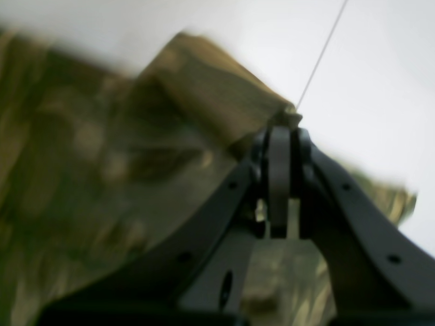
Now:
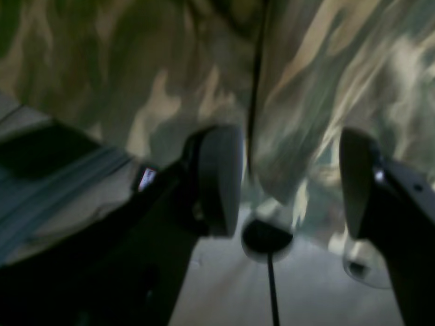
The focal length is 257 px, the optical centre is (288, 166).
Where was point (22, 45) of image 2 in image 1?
out of view
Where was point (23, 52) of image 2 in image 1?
out of view
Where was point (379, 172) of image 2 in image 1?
on the gripper
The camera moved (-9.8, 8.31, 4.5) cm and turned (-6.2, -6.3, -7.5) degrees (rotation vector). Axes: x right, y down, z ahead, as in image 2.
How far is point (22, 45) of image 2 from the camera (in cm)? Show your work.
Same point in image 1: out of view, so can't triangulate
Depth by eye ≈ 14.1 cm
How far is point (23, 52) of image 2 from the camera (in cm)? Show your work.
Same point in image 1: out of view, so can't triangulate
Depth by eye ≈ 14.3 cm
